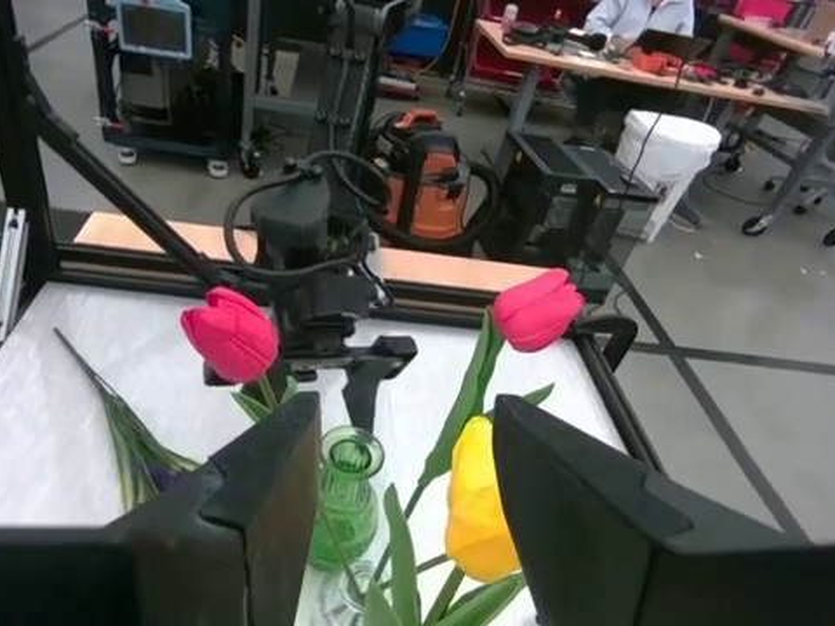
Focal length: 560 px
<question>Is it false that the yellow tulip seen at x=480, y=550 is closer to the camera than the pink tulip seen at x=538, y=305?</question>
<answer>No</answer>
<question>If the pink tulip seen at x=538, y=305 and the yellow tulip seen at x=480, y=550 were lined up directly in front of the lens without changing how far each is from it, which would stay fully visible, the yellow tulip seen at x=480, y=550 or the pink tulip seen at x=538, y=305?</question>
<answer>The yellow tulip</answer>
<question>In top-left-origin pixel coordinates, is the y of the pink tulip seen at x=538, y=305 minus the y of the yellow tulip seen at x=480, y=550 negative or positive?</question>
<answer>Negative</answer>
